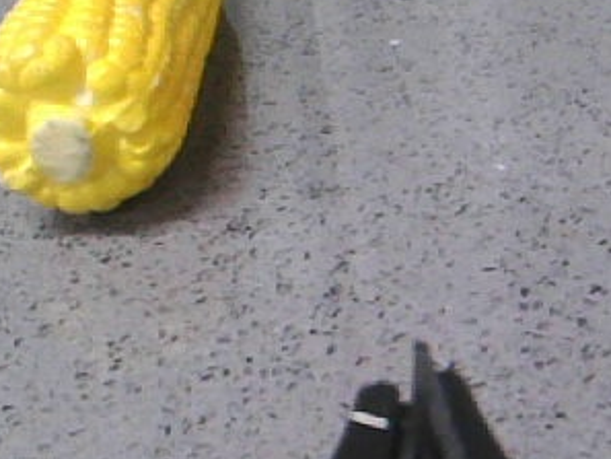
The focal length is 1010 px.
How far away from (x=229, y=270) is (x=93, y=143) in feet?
0.137

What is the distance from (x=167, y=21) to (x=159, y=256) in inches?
2.31

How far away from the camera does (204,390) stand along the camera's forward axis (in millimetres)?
204

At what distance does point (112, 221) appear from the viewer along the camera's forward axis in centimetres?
25.7

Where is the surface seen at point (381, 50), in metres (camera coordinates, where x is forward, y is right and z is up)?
(0.313, 0.024, 0.056)

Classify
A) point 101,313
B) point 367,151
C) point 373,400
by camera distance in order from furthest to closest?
1. point 367,151
2. point 101,313
3. point 373,400

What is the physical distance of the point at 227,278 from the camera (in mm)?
231

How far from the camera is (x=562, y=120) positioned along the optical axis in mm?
266

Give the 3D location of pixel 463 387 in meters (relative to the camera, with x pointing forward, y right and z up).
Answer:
(0.111, 0.017, -0.017)

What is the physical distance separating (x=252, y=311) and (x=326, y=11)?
15.3 cm

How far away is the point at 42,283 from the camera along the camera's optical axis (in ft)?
0.789

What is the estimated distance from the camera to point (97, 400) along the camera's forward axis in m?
0.207

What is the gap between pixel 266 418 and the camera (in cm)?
19.6

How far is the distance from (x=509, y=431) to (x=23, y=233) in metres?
0.134

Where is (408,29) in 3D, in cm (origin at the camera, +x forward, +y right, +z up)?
(32.2, 3.3, 6.4)

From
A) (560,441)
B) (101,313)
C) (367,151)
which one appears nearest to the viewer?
(560,441)

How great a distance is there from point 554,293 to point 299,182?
7.7 centimetres

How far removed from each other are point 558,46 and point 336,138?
0.079 meters

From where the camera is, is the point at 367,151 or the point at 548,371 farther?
the point at 367,151

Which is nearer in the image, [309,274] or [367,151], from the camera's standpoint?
[309,274]

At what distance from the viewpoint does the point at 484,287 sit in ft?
0.710

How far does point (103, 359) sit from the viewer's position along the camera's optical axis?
0.216 metres
